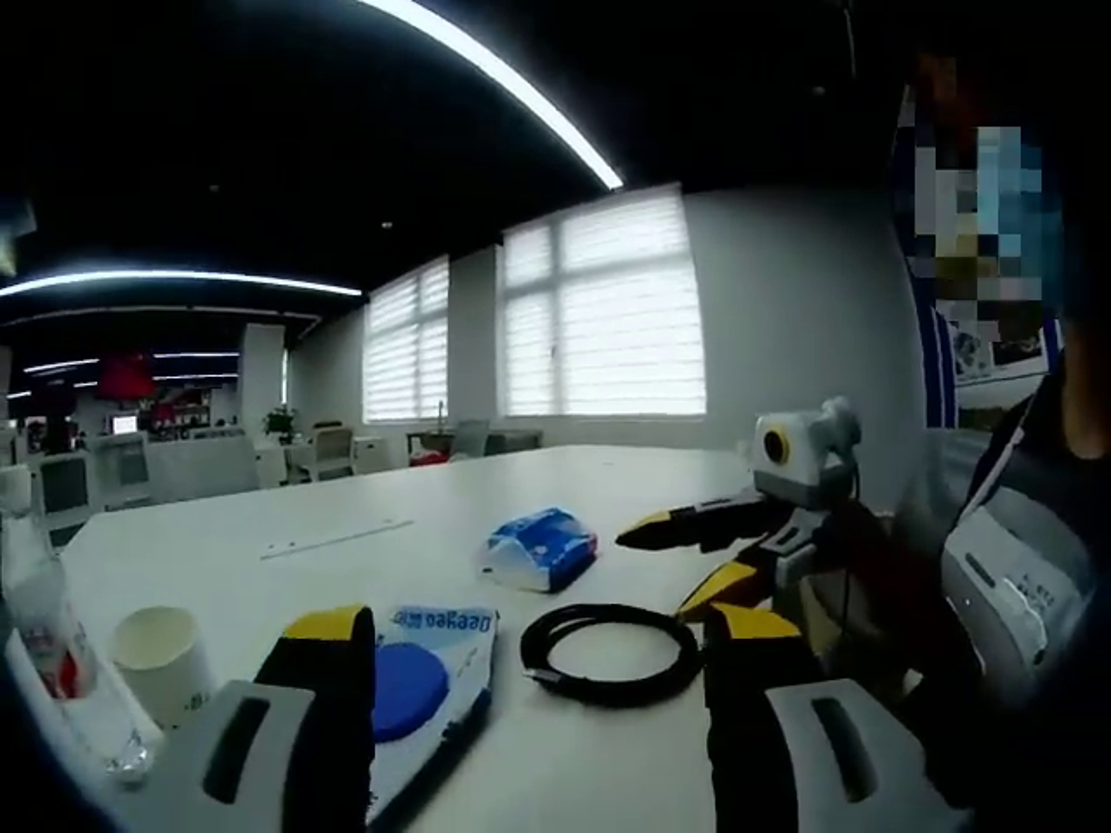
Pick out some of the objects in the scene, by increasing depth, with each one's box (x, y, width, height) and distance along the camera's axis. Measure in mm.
- blue white wipes pack: [366, 606, 132, 218], 213 mm
- black cable coil: [521, 604, 180, 104], 277 mm
- blue white wipes pack: [479, 508, 118, 84], 412 mm
- white window blind: [500, 189, 205, 227], 2572 mm
- white office chair: [451, 420, 39, 40], 2632 mm
- white office chair: [306, 427, 48, 55], 2909 mm
- green potted plant: [264, 404, 33, 40], 2936 mm
- white window blind: [363, 257, 87, 165], 3950 mm

